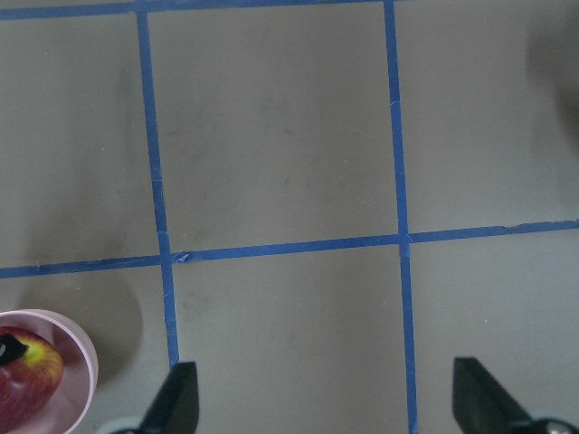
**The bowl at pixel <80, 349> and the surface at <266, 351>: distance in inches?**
about 7 in

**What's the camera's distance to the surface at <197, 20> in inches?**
about 15 in

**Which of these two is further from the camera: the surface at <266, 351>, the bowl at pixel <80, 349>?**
the surface at <266, 351>

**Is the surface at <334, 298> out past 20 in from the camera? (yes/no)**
no

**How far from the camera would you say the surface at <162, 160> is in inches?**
about 16 in

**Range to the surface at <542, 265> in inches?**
about 17 in

